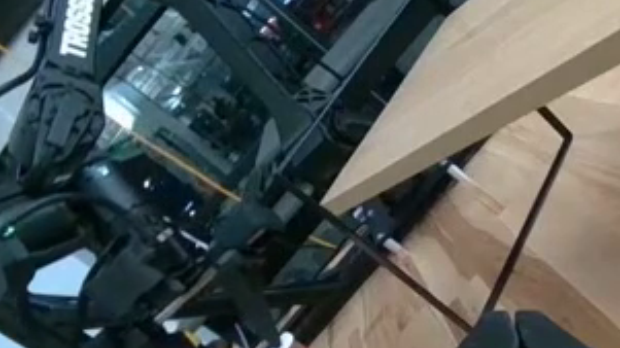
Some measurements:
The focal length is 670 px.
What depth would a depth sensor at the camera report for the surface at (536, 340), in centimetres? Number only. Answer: 8.6
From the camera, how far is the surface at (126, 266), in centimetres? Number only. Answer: 52.3
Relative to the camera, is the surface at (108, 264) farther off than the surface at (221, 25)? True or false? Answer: false
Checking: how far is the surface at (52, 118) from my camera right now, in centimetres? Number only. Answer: 54.9
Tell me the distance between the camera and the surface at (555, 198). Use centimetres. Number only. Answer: 49.1
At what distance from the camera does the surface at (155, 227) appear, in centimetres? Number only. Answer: 53.0
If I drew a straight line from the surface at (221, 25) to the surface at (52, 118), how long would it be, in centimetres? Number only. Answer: 24.1
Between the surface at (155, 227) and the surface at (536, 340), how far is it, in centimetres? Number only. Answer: 46.6
